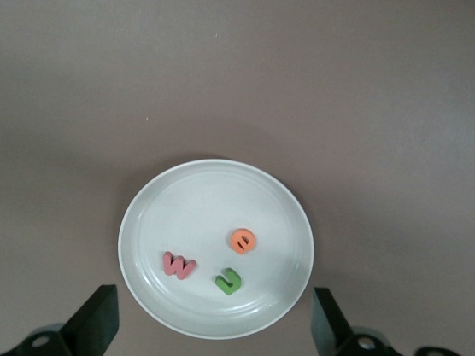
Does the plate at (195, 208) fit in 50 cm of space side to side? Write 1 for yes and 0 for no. 1
